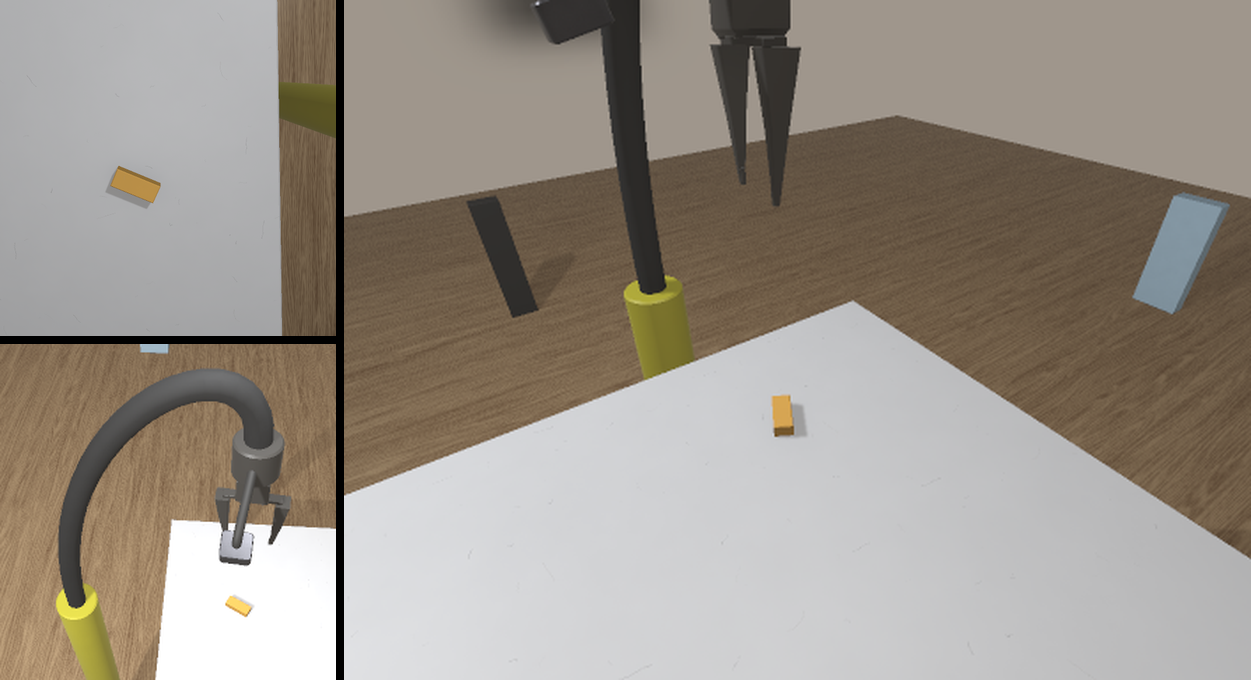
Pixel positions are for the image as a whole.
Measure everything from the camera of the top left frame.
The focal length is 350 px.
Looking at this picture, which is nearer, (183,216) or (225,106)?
(225,106)

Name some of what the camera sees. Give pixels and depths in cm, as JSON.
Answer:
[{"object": "block", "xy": [135, 184], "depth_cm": 37.8}]

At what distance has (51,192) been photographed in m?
0.39

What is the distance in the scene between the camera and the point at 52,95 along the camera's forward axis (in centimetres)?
36.5

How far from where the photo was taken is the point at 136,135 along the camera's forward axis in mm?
379

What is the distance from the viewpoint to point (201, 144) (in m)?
0.38

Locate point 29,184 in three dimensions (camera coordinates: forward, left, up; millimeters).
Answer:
(391, 159, -19)

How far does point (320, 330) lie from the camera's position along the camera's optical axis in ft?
5.12

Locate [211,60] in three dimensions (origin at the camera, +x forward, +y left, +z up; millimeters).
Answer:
(361, -45, 112)

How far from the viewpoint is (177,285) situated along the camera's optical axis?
429mm

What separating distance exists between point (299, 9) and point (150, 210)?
1113 mm

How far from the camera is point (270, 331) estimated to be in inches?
17.68

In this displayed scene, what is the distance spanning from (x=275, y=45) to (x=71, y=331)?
1.374ft

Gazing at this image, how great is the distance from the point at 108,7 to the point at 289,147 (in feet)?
3.70

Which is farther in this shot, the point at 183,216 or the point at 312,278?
the point at 312,278

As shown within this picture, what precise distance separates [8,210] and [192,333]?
0.28 meters

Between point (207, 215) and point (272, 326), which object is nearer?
point (207, 215)

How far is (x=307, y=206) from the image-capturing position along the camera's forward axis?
4.617 feet
